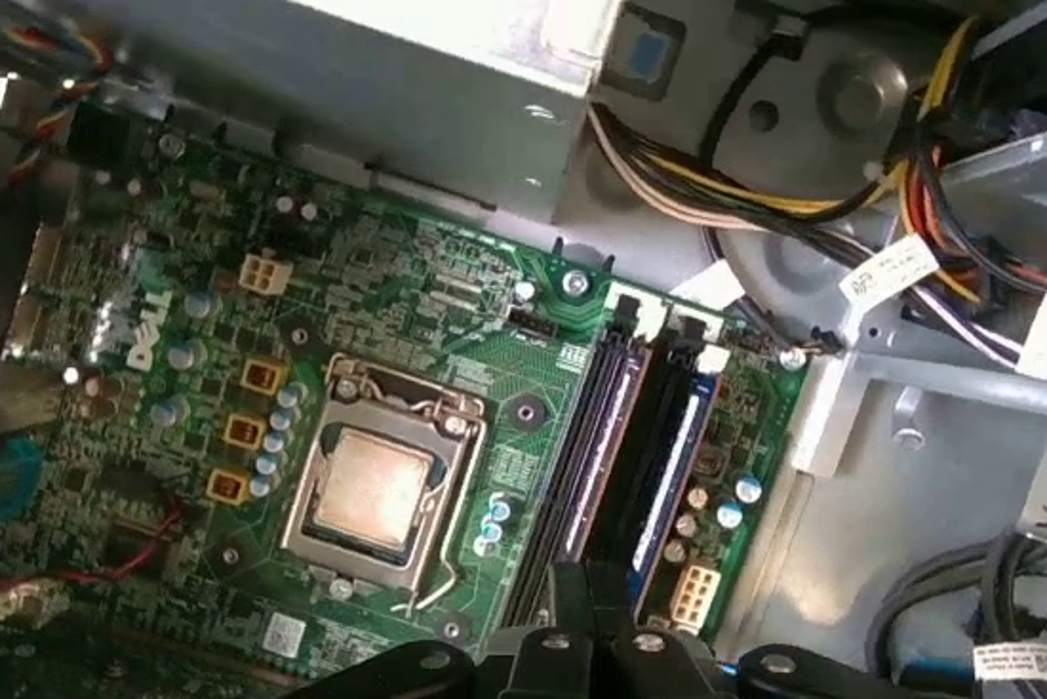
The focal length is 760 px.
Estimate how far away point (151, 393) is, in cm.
23.9
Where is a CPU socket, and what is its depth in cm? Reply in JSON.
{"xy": [396, 446], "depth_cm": 23.5}
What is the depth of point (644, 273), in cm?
24.5
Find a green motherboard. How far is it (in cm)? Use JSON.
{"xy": [240, 315], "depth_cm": 23.7}
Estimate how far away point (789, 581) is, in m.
0.261
